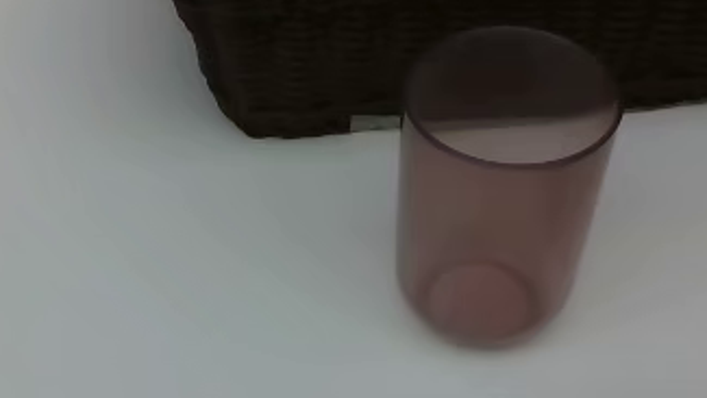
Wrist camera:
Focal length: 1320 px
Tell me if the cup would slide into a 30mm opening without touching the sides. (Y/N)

N

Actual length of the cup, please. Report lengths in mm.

That's around 113mm.

